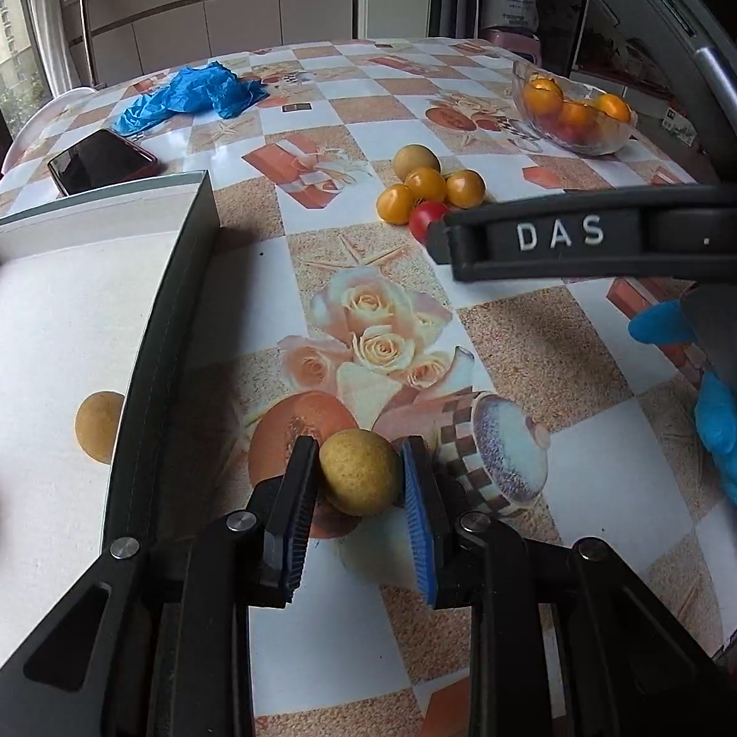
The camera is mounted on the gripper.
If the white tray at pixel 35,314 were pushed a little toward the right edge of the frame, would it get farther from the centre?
no

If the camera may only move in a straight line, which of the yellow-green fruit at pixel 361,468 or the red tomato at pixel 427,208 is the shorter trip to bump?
the yellow-green fruit

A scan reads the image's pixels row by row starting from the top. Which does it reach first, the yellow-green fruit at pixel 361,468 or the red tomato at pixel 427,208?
the red tomato

